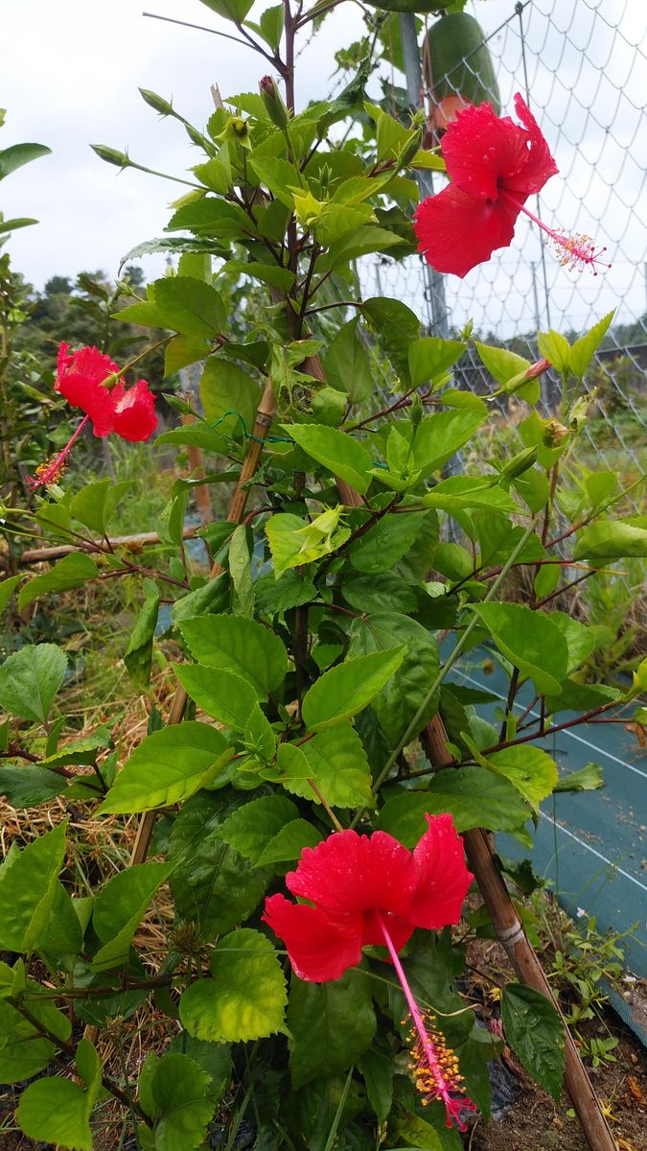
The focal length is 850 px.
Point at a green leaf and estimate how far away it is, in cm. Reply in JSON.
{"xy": [457, 801], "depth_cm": 50.7}
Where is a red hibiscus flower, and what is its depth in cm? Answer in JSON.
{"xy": [384, 919], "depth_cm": 41.0}
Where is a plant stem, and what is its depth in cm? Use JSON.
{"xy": [444, 671], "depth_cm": 48.6}
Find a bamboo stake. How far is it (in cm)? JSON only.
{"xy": [217, 570], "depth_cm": 58.6}
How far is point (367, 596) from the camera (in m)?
0.538
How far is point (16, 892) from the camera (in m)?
0.443
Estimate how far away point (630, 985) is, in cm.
82.2
